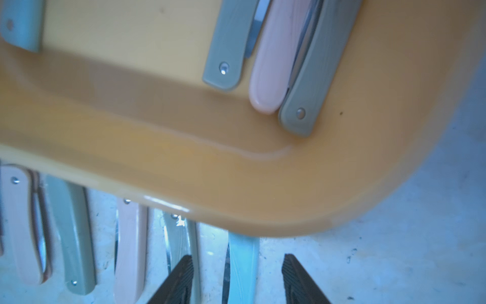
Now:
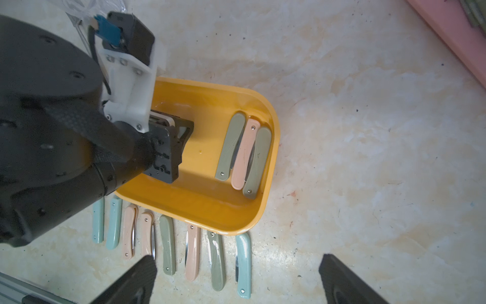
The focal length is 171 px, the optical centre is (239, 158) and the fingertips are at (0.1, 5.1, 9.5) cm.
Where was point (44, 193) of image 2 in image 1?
out of view
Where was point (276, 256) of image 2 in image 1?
[310, 262]
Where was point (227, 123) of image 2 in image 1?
out of view
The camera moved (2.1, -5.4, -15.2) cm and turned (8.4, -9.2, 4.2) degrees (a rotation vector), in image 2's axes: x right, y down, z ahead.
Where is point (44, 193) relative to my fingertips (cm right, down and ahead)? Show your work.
In image 1: out of view, so can't triangulate
Depth by eye ≈ 10.3 cm
Right of the camera = (x - centre x) · depth / focal length = (44 - 239) · 10.3 / 171 = -11.7 cm
Down from the camera = (y - centre y) · depth / focal length = (193 - 158) · 10.3 / 171 = 2.1 cm
Offset = (right, down, depth) - fingertips = (-11.7, 2.1, 10.3) - (0.1, 5.1, 9.5) = (-11.8, -3.0, 0.8) cm
Between the fingers? no
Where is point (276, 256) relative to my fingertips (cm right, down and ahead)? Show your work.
In image 1: (310, 262)
Lens distortion: small
Without the rotation = (310, 262) rotated by (-8.4, 9.2, -4.2) degrees = (366, 305)
Parallax in x = 366 - 276 = 90 px
Pixels from centre = 366 - 239 = 127 px
Depth = (focal length · move right - pixels from centre · move ahead) / parallax = (171 · 2.1 - 127 · (-15.2)) / 90 = (359.1 - (-1930.4)) / 90 = 2289.5 / 90 = 25.4 cm
Right of the camera ≈ 5.5 cm
Down from the camera ≈ 13.6 cm
Offset = (right, down, depth) - fingertips = (5.5, 13.6, 25.4) - (0.1, 5.1, 9.5) = (5.4, 8.5, 15.9) cm
Between the fingers? no
